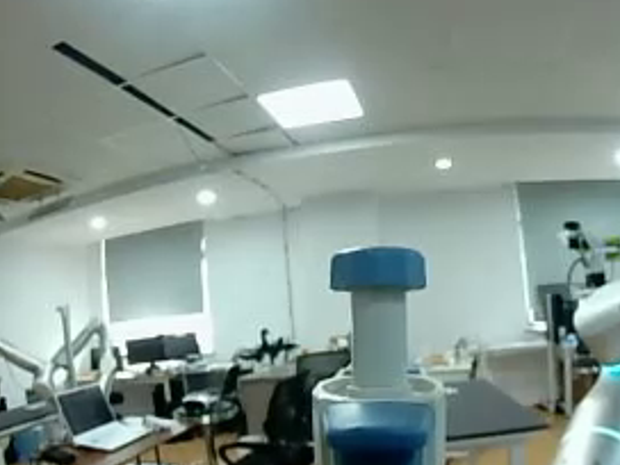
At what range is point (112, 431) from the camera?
208.7 cm

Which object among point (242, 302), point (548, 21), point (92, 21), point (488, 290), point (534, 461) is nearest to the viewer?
point (92, 21)

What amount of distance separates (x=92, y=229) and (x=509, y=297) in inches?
191.28

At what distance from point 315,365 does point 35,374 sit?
1.837 m

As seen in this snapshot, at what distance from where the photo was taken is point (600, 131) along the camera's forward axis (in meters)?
3.347

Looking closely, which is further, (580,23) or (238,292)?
(238,292)

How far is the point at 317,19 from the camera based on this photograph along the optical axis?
224.9cm

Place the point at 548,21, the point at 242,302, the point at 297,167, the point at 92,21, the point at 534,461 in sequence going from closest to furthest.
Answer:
the point at 92,21
the point at 548,21
the point at 534,461
the point at 297,167
the point at 242,302

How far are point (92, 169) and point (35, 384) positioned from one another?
2033 mm

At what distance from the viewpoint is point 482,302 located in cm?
491.4

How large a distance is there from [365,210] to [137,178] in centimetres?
244.2

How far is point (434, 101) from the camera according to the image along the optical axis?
3.255m

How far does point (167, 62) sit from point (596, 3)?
7.218 feet

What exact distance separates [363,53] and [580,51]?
1.260m

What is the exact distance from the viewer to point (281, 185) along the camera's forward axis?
192.57 inches

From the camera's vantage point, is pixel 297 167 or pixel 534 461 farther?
pixel 297 167

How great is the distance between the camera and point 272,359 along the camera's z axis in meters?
4.483

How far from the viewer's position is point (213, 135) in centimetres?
362.4

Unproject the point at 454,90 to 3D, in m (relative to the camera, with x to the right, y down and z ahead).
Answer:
(0.927, -0.989, 3.064)

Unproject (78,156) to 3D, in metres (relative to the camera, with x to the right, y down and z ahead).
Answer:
(-1.824, -0.674, 3.504)

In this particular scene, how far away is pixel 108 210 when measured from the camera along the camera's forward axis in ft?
15.783

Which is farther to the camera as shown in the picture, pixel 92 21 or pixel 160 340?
pixel 160 340

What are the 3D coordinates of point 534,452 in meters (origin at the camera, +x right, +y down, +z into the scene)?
(1.717, 1.651, 3.142)
